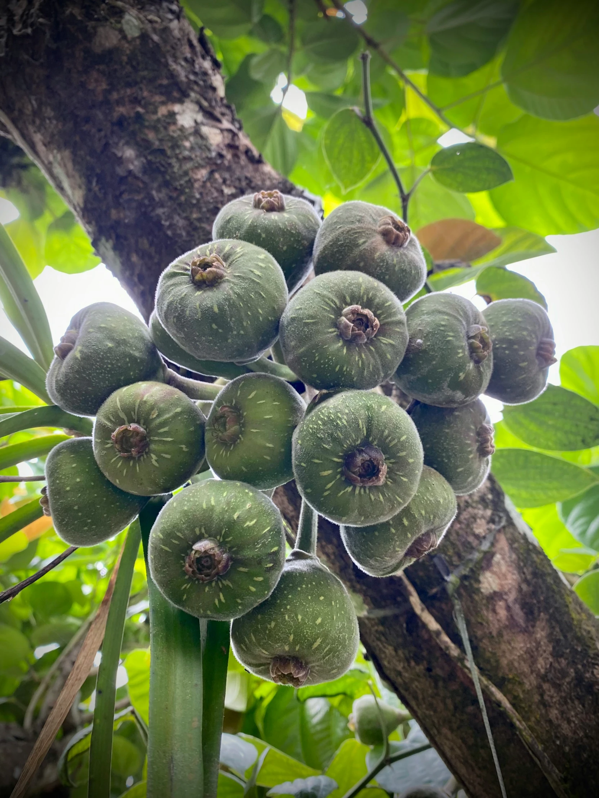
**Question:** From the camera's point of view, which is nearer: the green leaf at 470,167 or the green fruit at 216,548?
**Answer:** The green fruit.

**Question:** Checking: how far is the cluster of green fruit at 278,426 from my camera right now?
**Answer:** 255mm.

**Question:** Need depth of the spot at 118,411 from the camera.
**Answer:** 253mm.

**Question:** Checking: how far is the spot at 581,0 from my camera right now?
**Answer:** 375mm.

